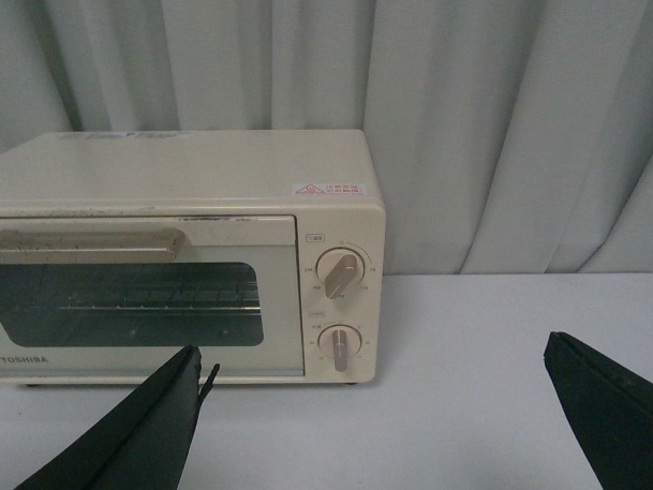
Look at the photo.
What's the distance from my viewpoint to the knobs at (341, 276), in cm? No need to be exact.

The depth is 31 cm.

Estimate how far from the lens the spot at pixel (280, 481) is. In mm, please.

Looks like 328 mm.

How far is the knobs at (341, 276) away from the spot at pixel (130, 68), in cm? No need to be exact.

approx 32 cm

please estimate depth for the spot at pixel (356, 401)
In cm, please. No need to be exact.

The spot at pixel (356, 401) sits about 40 cm away.

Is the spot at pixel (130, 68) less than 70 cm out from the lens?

yes

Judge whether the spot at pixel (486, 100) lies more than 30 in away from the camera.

no

